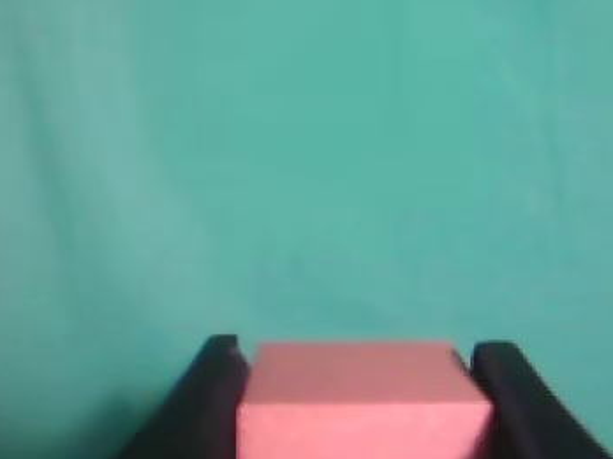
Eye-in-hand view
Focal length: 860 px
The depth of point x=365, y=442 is 10.1 centimeters.
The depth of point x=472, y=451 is 10.2 centimeters.
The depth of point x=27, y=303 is 20.4 centimeters.
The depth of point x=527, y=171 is 19.8 centimeters.
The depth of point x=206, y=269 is 20.2 centimeters.
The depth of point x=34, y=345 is 20.5 centimeters.
